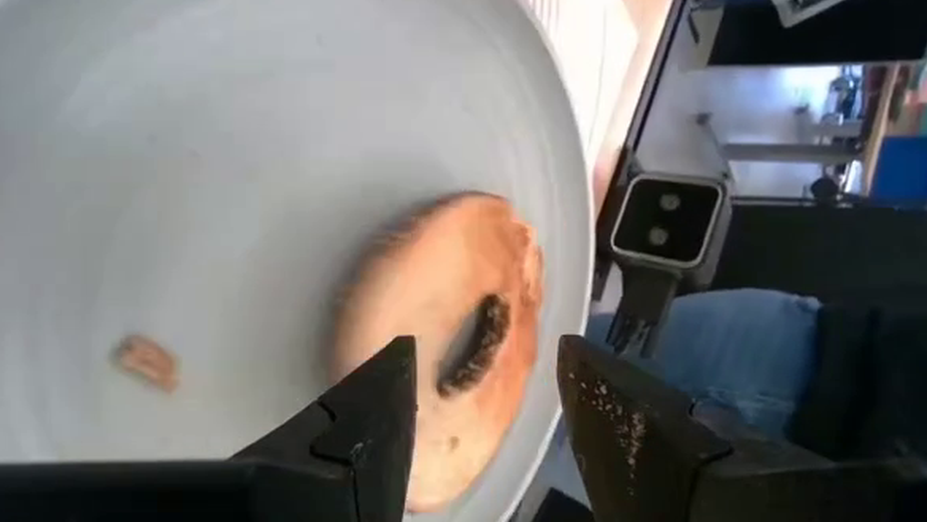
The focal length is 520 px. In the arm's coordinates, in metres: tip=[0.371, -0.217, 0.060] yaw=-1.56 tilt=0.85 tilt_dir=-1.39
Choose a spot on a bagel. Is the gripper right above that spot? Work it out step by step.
Bagel: pixel (437, 345)
Spot straight below the gripper: (364, 319)
Gap right in the picture ≈ 0.024 m
Gap up in the picture ≈ -0.013 m
Picture right, in the arm's axes = (cos(yaw), sin(yaw)) = (cos(-1.56), sin(-1.56)) = (0.011, -1.000)
Picture up, in the arm's axes = (-sin(yaw), cos(yaw)) = (1.000, 0.011)
Move = gap right · picture right + gap up · picture up = 0.024 · (0.011, -1.000) + (-0.013) · (1.000, 0.011) = (-0.013, -0.024) m
Target = tip + move = (0.371, -0.217) + (-0.013, -0.024) = (0.358, -0.241) m
Distance to move = √((-0.013)² + (-0.024)²) = 0.027 m
Lined up (within 0.02 m)? 0.027 ≥ 0.02, so no
